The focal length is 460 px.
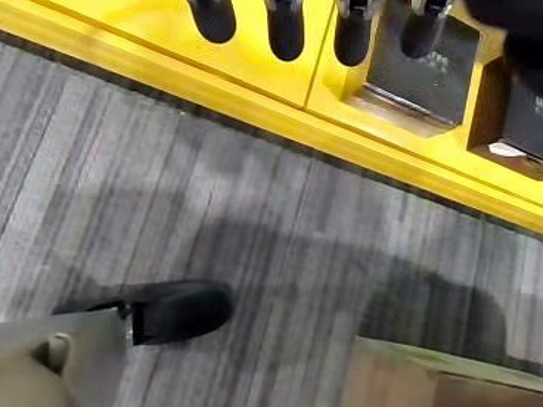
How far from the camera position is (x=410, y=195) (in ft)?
2.424

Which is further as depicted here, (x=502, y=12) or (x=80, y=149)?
(x=80, y=149)

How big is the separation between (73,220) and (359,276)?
40.9cm

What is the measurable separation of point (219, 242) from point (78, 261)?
176mm

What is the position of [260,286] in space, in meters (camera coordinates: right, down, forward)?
(-0.015, 0.120, 0.674)

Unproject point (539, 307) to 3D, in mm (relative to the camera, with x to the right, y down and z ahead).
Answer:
(491, 192, 805)

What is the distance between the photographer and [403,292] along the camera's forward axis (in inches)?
28.71

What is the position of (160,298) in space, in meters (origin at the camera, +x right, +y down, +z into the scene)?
(-0.143, 0.124, 0.630)

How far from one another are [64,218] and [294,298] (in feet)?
1.071

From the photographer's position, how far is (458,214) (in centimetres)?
76.1

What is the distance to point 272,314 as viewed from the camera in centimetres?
67.6

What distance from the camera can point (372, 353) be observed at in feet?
2.111

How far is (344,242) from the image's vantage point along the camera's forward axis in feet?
2.318

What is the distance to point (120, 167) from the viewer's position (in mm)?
645

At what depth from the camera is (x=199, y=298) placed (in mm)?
637

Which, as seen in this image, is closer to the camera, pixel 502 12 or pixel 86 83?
pixel 502 12

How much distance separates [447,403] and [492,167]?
1.014ft

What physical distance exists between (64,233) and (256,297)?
264mm

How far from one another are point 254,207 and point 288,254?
86 mm

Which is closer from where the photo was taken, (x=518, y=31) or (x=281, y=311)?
(x=518, y=31)

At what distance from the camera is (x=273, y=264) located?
68.0 centimetres
